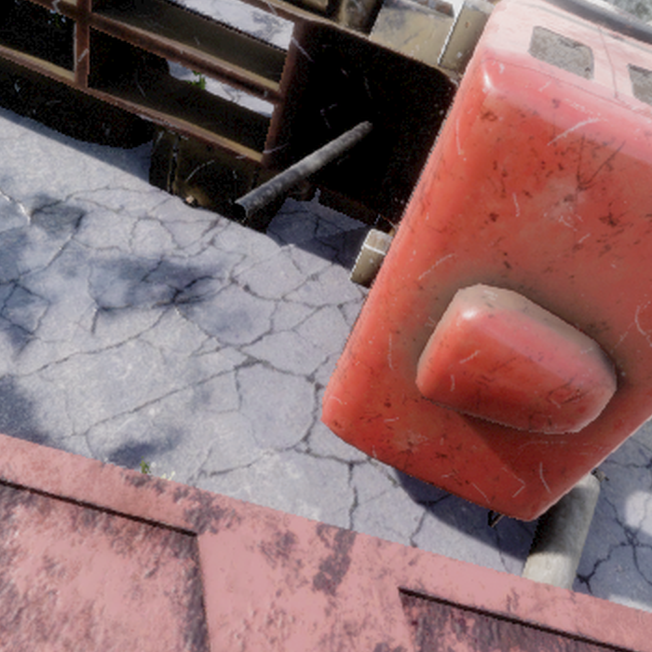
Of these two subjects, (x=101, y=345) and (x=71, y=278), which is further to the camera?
(x=71, y=278)

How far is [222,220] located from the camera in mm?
6244

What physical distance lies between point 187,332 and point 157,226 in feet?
4.40

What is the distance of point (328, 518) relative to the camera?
463cm

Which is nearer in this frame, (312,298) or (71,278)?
(71,278)

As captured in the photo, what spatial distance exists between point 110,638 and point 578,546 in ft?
14.2

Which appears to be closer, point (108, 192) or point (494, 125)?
point (494, 125)

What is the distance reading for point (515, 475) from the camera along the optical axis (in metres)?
4.03

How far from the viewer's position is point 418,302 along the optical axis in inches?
135

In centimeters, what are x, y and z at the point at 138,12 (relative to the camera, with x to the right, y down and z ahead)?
(-175, -294, 545)

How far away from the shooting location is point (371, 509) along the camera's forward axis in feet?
15.6

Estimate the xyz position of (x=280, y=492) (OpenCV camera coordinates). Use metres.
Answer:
(-0.36, 1.28, 4.66)

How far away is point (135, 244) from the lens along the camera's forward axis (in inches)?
228

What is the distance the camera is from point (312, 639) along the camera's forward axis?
3.96 feet

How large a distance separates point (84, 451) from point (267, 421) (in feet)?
4.65

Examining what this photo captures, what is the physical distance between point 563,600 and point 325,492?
11.4 ft

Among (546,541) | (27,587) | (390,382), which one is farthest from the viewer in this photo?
(546,541)

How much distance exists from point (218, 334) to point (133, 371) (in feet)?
2.69

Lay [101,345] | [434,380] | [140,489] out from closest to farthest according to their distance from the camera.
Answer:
[140,489] < [434,380] < [101,345]

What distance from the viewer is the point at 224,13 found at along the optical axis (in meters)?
8.81

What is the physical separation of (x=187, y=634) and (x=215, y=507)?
0.24m

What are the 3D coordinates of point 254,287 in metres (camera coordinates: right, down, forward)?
(-0.70, -0.38, 5.80)

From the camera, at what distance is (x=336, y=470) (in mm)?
4874
